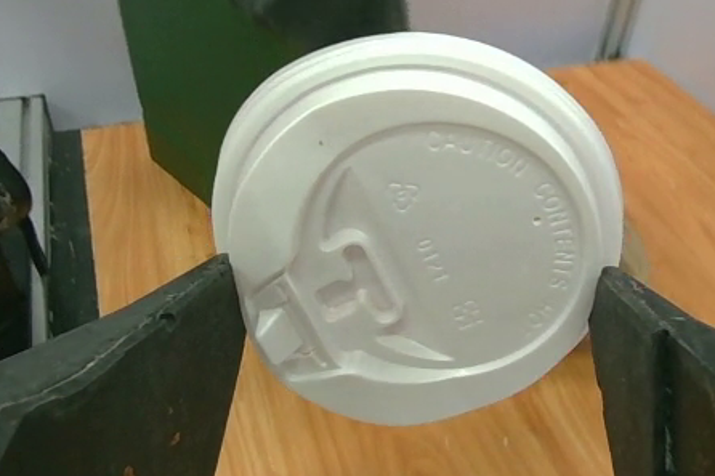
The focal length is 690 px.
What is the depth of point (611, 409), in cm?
12.8
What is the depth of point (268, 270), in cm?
13.6
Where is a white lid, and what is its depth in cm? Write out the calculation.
Location: (416, 199)
Endpoints: (237, 282), (612, 158)
Span in pixels = √((612 − 237)² + (282 − 158)²) = 395 px
True span ≈ 7.9 cm
Distance from the camera = focal length × true span / span in pixels = 690 × 7.9 / 395 = 13.8 cm
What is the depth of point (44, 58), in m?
0.69
